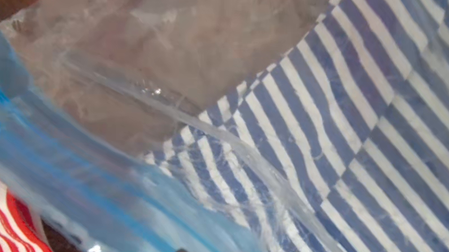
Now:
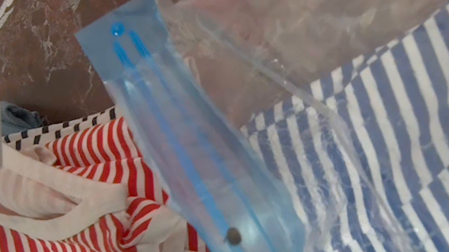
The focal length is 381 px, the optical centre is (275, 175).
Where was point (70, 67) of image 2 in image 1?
out of view
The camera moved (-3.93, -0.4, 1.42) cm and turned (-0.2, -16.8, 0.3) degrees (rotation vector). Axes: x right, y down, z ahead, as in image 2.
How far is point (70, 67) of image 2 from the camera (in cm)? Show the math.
Match in image 1: out of view, so can't triangulate
Depth by eye ≈ 29.6 cm
